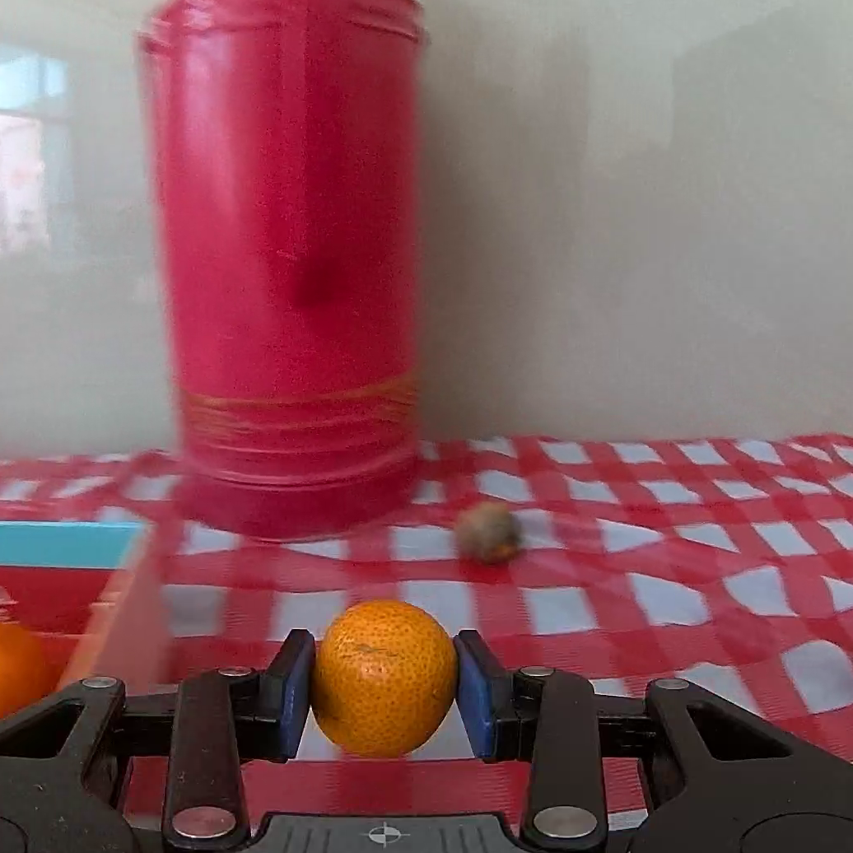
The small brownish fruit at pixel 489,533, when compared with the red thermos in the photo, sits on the right.
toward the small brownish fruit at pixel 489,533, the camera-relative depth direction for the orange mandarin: farther
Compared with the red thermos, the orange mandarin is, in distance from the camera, closer.
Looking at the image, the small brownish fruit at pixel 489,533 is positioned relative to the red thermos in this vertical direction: down.
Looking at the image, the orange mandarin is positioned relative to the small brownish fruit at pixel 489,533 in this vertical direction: down.
